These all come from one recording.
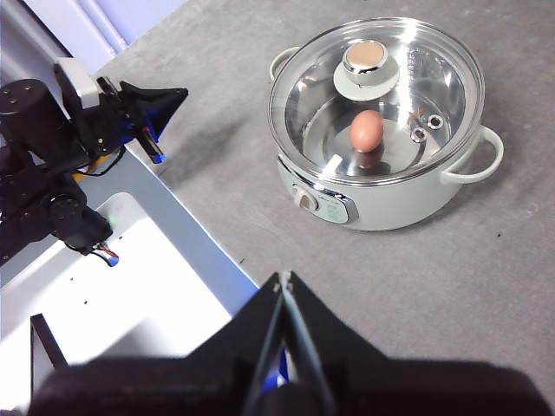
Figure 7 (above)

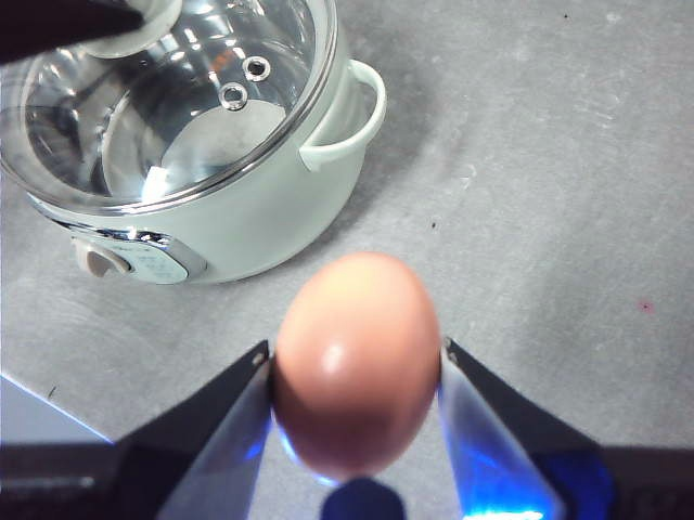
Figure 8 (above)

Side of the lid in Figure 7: right.
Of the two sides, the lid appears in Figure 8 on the left.
